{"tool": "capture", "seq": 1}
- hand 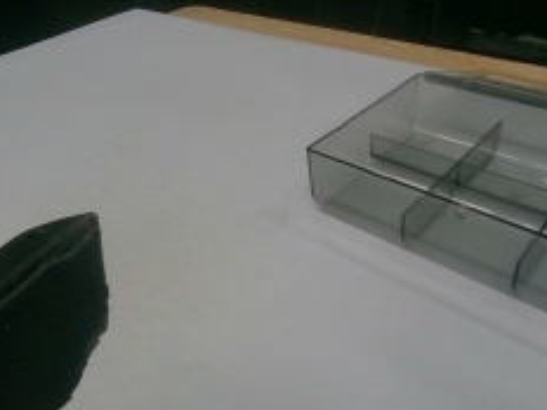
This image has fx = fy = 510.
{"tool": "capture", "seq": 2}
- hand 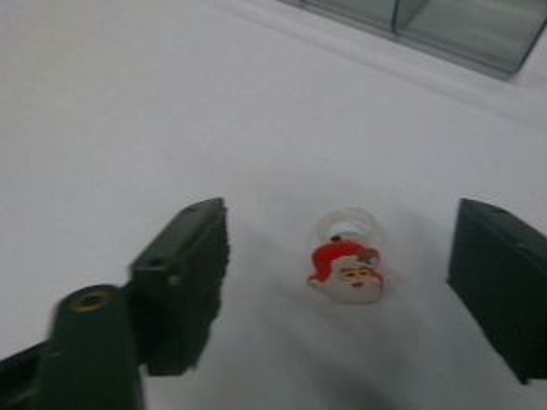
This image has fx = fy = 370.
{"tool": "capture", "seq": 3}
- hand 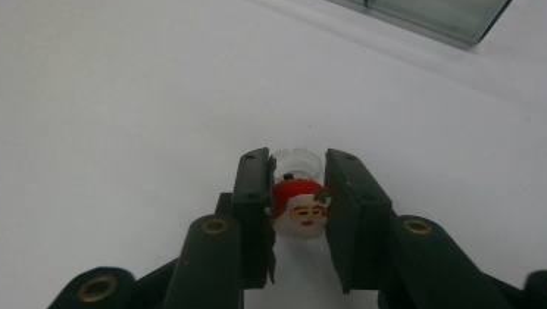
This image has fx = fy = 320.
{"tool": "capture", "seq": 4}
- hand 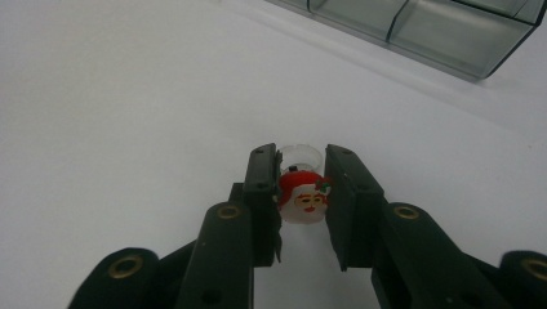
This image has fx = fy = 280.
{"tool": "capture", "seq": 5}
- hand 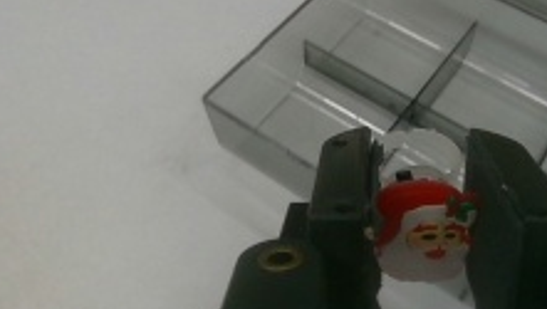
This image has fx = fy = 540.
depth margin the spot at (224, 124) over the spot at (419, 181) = 12.9 cm.
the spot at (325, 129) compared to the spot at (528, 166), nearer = The spot at (528, 166).
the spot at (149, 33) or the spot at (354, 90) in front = The spot at (354, 90).
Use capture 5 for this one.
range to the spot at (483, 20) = 24.6 cm.
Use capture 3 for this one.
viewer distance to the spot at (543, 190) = 13.5 cm.
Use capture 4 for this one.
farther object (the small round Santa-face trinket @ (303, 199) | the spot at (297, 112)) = The spot at (297, 112).
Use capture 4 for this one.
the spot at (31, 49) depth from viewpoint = 20.3 cm.
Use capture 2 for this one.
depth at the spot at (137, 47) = 20.3 cm.
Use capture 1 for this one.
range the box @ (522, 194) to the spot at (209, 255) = 18.4 cm.
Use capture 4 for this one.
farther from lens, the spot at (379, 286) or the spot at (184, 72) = The spot at (184, 72).
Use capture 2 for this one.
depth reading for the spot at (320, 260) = 11.5 cm.
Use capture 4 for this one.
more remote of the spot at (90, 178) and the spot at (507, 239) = The spot at (90, 178).
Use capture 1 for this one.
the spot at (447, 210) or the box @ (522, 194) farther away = The box @ (522, 194).
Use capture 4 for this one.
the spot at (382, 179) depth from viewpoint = 14.6 cm.
